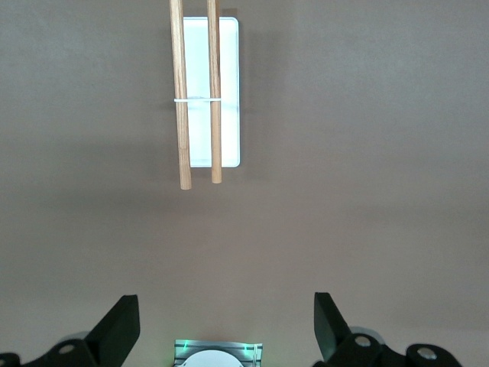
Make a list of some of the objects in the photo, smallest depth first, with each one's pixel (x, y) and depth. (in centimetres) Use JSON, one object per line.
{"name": "wooden stick", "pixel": [176, 17], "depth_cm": 34.2}
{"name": "wooden stick", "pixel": [216, 123], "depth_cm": 40.6}
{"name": "white rectangular tray", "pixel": [195, 30], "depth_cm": 46.4}

